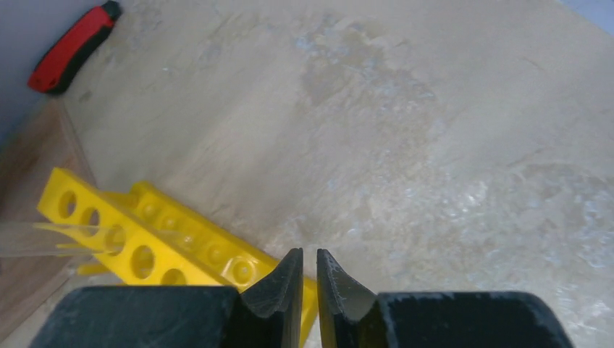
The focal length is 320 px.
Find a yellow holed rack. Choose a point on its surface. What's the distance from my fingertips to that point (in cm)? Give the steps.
Where the fingertips would meet: at (307, 255), depth ≈ 14.6 cm
Yellow holed rack: at (167, 248), depth ≈ 20.2 cm
Ahead = object depth - fingertip depth = 20.2 - 14.6 = 5.6 cm
Right of the fingertips ≈ -9.1 cm
Down from the fingertips ≈ 0.9 cm
Distance = sqrt(ahead^2 + right^2 + down^2) = sqrt(5.6^2 + (-9.1)^2 + 0.9^2) = 10.7 cm
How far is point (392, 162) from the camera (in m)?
0.250
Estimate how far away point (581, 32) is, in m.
0.218
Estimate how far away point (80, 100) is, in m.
0.409
